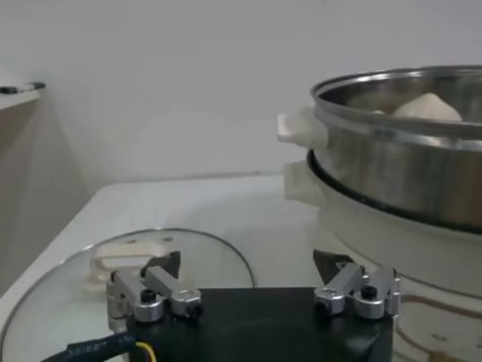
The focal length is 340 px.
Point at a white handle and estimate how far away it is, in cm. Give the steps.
Location: (303, 130)
Opposite edges: (277, 128), (327, 128)
Size in the image = 327 - 277 = 50 px
Physical size ≈ 4.7 cm
Distance = focal length × physical size / size in the image = 340 × 4.7 / 50 = 32.0 cm
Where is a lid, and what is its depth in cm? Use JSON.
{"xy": [58, 316], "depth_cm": 37.9}
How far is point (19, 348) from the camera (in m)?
0.34
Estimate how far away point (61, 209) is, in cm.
76.3
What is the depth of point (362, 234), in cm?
28.5
